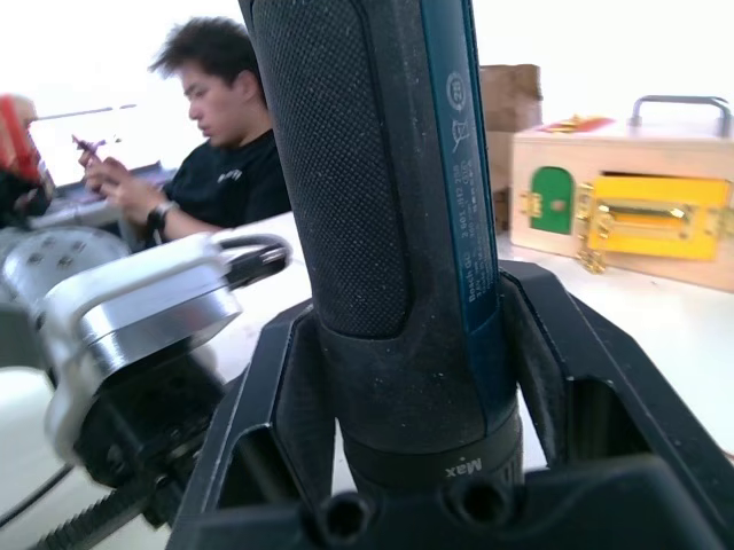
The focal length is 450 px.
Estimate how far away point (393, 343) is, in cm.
7.3
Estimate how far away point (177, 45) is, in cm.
95.8
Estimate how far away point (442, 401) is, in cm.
7.6
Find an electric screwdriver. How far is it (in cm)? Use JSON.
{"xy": [371, 83], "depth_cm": 6.1}
